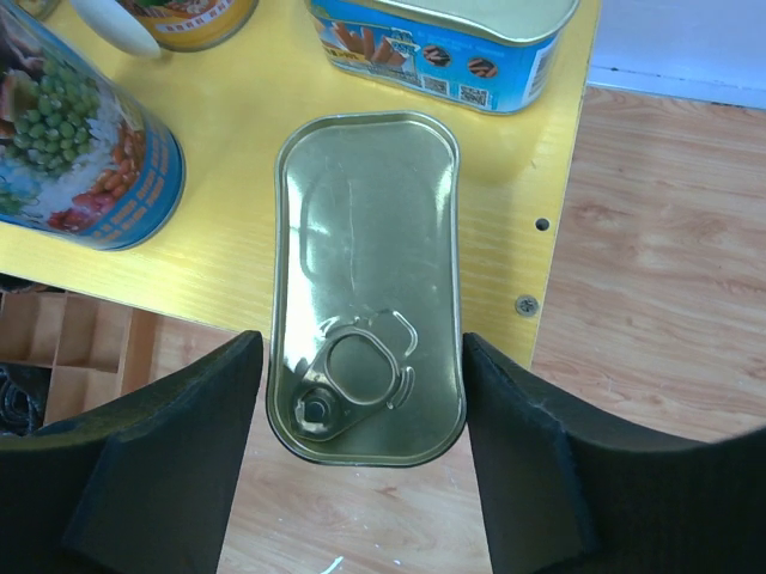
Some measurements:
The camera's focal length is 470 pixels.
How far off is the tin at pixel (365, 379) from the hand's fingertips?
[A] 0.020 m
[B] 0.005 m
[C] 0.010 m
[A]
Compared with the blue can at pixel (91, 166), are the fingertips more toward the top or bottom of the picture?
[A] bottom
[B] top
[A]
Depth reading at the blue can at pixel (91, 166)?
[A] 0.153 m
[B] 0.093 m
[A]
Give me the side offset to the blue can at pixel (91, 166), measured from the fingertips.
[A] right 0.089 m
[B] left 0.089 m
[B]
